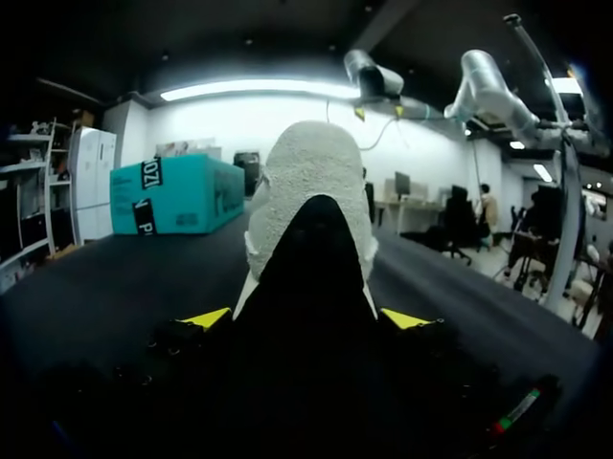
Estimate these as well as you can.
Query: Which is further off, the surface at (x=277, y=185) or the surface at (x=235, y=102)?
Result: surface at (x=235, y=102)
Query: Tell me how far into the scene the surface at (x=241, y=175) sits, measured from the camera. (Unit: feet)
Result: 2.1
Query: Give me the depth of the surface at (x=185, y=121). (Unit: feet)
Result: 8.4
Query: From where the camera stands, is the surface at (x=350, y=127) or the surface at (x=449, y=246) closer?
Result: surface at (x=449, y=246)
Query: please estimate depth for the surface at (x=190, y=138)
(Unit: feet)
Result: 8.7
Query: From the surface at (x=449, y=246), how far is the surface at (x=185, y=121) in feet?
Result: 15.6
